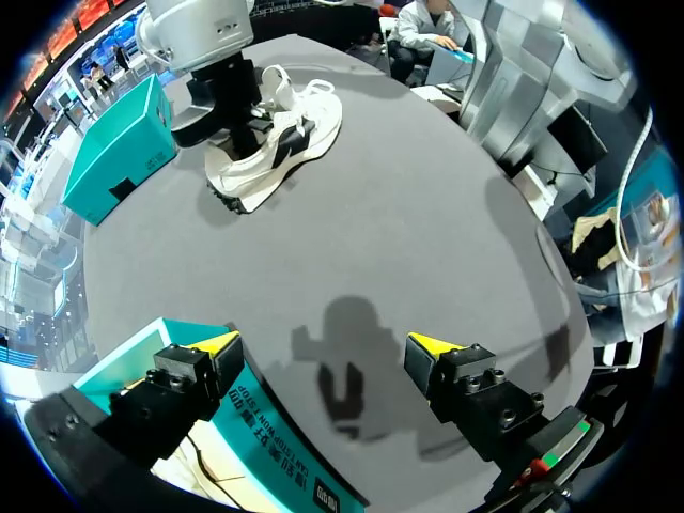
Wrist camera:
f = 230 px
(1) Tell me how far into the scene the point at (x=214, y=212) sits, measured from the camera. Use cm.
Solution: The depth is 33.5 cm.
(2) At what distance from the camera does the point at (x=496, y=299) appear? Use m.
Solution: The camera is 0.293 m from the point at (x=496, y=299).
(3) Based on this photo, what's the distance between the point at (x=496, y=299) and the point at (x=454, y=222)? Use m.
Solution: About 0.147 m apart.
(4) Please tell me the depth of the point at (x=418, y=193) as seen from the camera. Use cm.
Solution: I'd estimate 35.0 cm.
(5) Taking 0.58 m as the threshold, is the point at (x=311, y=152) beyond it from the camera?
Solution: no
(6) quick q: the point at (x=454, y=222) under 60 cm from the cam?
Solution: yes
